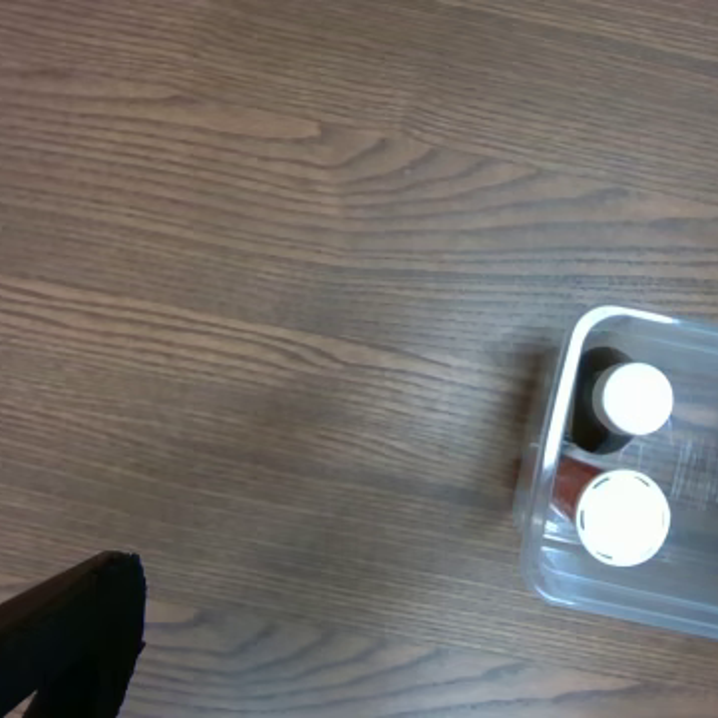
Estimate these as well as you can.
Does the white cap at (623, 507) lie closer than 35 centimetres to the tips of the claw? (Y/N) Y
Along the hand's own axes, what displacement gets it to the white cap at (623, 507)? 6.2 centimetres to the right / 7.7 centimetres down / 11.5 centimetres forward
